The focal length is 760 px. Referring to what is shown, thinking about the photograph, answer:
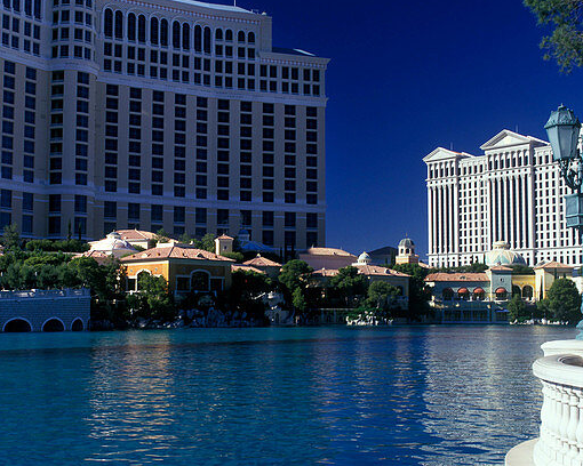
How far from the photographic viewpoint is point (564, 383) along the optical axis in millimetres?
5184

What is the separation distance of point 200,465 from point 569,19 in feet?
28.3

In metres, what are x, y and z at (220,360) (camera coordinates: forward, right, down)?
(32.00, -3.08, 5.43)

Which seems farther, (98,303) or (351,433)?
(98,303)

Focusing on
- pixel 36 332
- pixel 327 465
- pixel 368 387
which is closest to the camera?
pixel 327 465

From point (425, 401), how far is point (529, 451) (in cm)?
1297

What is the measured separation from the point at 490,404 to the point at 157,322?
4979 centimetres

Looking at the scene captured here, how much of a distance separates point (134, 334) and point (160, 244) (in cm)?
2353

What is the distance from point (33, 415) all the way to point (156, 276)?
5107 centimetres

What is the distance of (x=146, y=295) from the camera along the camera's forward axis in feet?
212

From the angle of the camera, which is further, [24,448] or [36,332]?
[36,332]

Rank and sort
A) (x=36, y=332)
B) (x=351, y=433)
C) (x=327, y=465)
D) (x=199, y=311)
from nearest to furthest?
(x=327, y=465), (x=351, y=433), (x=36, y=332), (x=199, y=311)

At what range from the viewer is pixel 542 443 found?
19.2 ft

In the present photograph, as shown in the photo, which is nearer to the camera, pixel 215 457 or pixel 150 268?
pixel 215 457

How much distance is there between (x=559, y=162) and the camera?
9.36m

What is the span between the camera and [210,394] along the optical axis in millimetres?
19896

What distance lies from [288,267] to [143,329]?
65.6ft

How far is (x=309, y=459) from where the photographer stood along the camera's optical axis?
37.6ft

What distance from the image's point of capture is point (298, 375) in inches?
1011

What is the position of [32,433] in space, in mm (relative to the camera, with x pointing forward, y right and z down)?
(13312, -4678, 3625)

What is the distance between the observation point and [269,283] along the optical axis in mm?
76596

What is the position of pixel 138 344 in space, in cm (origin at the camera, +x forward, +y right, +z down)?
(4346, -891, 650)

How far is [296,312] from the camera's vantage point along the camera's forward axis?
257 ft
